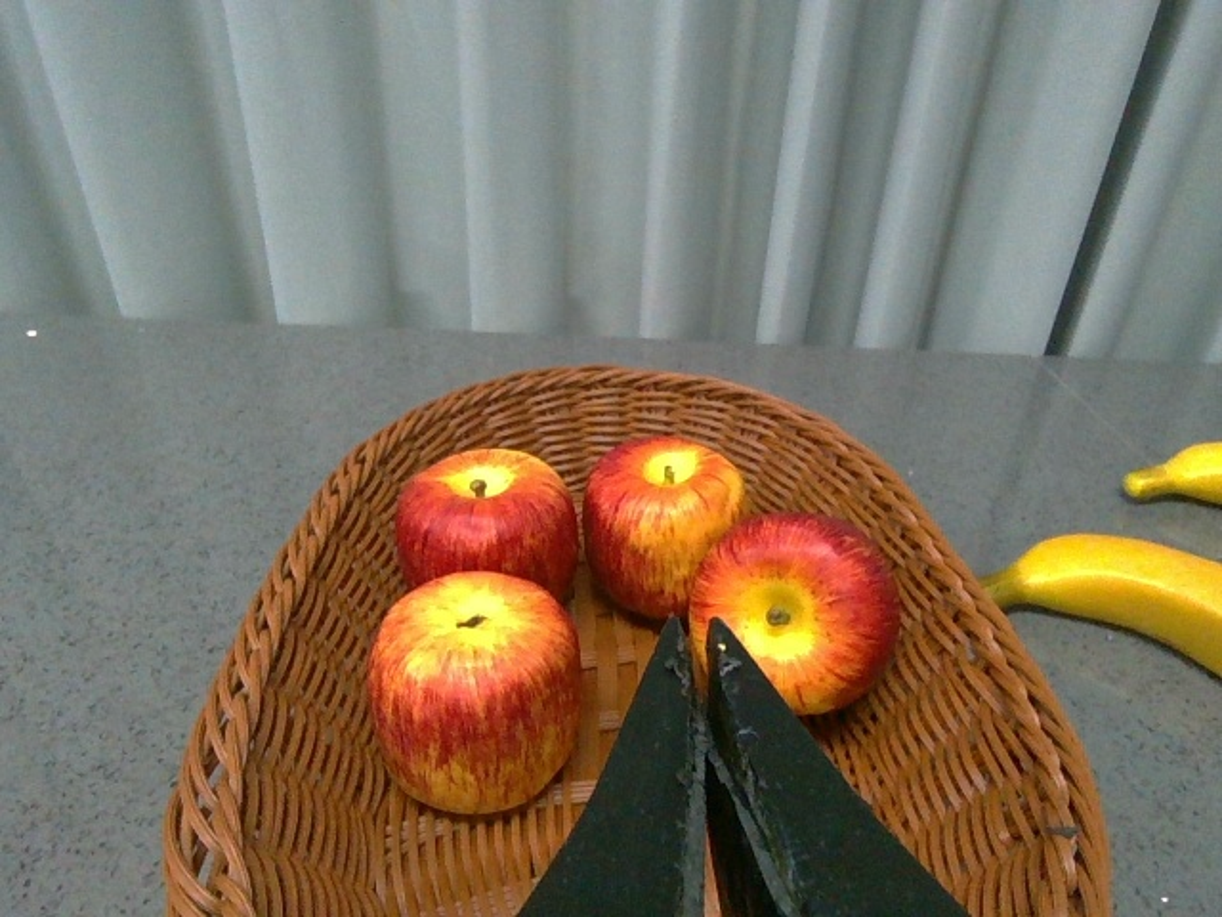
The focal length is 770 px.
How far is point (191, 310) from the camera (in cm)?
66.5
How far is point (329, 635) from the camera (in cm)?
26.9
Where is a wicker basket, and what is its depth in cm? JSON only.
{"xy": [291, 820], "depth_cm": 20.3}
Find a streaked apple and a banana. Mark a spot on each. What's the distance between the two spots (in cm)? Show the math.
Streaked apple: pixel (799, 583), depth ≈ 24.6 cm
Banana: pixel (1156, 591), depth ≈ 33.0 cm
Difference in the image plane ≈ 17.8 cm
Depth difference = 33.0 - 24.6 = 8.4 cm
Distance = √(difference in the image plane² + depth difference²) = √(17.8² + 8.4²) = 19.7 cm
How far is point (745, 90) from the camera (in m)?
0.579
